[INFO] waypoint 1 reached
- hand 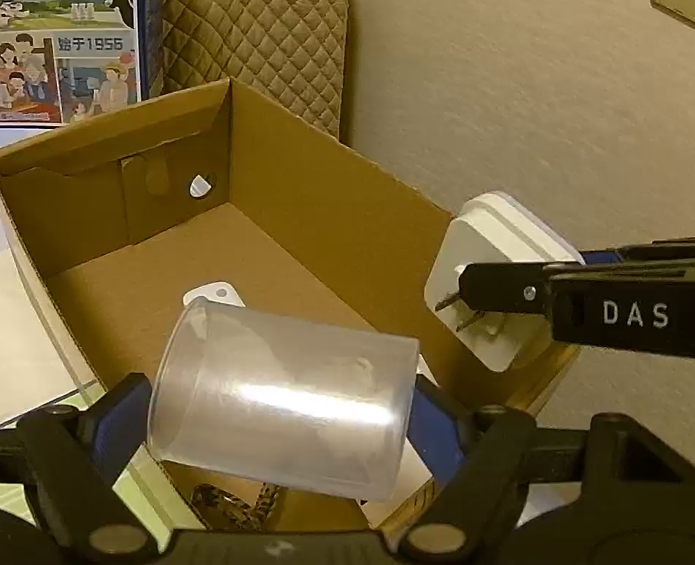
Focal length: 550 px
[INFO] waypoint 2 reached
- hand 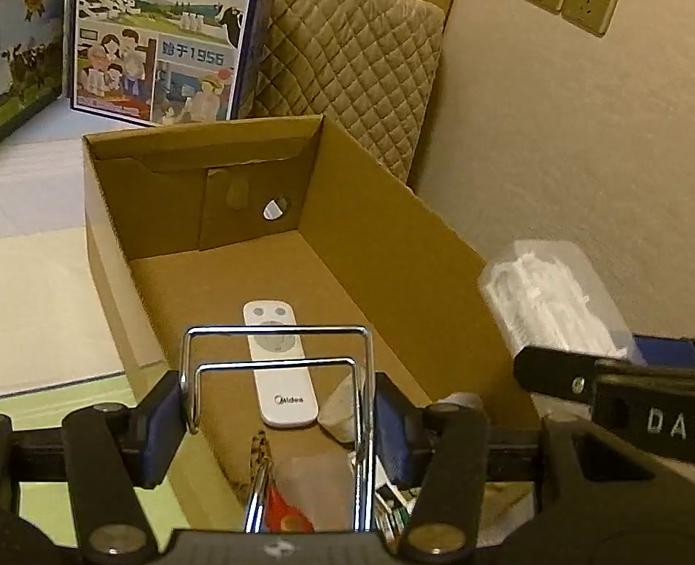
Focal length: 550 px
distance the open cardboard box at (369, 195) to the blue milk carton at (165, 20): 32.4 centimetres
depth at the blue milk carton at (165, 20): 53.4 centimetres
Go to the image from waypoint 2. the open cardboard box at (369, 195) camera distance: 43.9 centimetres
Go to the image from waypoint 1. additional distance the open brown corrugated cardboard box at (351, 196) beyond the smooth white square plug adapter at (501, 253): 16.8 centimetres
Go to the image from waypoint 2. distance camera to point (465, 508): 7.1 centimetres
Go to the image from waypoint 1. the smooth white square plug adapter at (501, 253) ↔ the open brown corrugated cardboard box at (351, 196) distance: 18.4 centimetres
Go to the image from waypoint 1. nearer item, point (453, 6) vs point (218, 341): Point (218, 341)
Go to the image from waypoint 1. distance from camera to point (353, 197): 37.6 centimetres
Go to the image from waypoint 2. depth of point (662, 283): 69.8 centimetres
